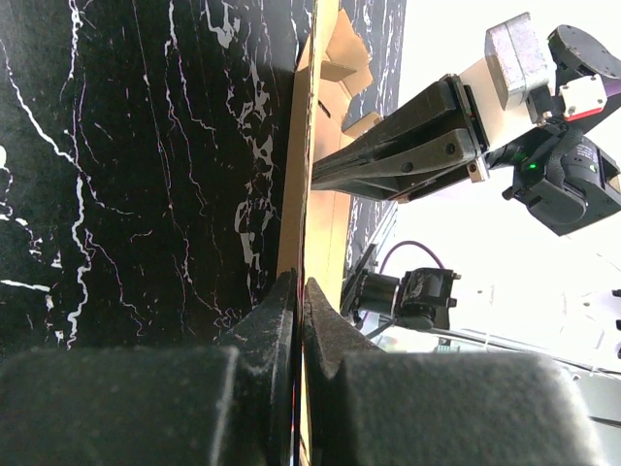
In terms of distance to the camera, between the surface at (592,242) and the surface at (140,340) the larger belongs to the surface at (592,242).
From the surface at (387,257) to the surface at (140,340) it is 0.653 meters.
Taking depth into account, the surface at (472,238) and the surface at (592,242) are 0.455 meters apart.
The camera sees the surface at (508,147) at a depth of 0.312 meters.
